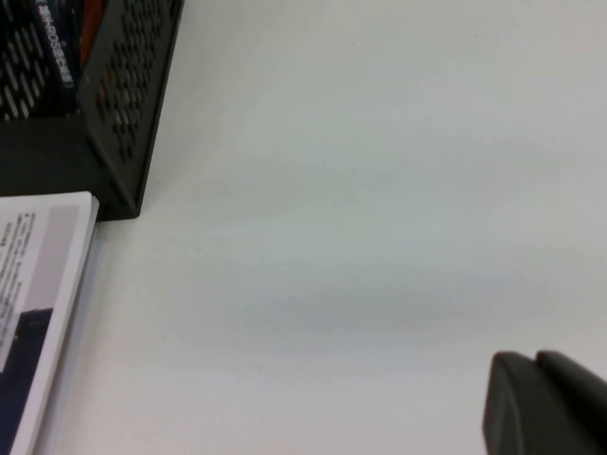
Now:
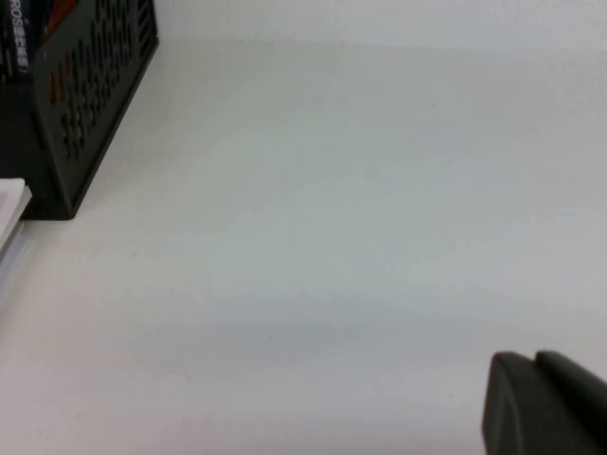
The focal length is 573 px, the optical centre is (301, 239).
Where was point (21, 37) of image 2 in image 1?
[61, 57]
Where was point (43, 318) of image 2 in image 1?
[131, 322]
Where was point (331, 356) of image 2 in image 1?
[387, 339]
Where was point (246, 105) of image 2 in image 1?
[282, 61]
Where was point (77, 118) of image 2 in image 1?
[126, 123]
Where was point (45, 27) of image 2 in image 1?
[80, 41]
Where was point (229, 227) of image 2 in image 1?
[280, 209]
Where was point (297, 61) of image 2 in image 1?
out of view
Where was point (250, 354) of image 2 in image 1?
[314, 342]
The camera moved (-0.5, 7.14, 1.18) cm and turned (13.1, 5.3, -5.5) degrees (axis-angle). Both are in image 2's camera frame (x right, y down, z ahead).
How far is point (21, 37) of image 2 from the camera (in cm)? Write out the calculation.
Match in image 1: (61, 57)
Lens distortion: small
Without the rotation = (61, 57) rotated by (-13.1, -5.3, 5.5) degrees = (22, 165)
Disparity in y = 165 - 37 = 128 px
Pixels from centre = 165 - 239 = -74 px
Depth = (focal length × move down - pixels from centre × move ahead) / disparity = (573 × 7.14 - (-74) × 1.18) / 128 = (4091.22 - (-87.32)) / 128 = 4178.54 / 128 = 32.6 cm
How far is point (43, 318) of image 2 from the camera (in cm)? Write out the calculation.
Match in image 1: (131, 322)
Lens distortion: small
Without the rotation = (131, 322) rotated by (-13.1, -5.3, 5.5) degrees = (44, 447)
Disparity in y = 447 - 318 = 129 px
Pixels from centre = 447 - 239 = 208 px
Depth = (focal length × move down - pixels from centre × move ahead) / disparity = (573 × 7.14 - 208 × 1.18) / 129 = (4091.22 - 245.44) / 129 = 3845.78 / 129 = 29.8 cm
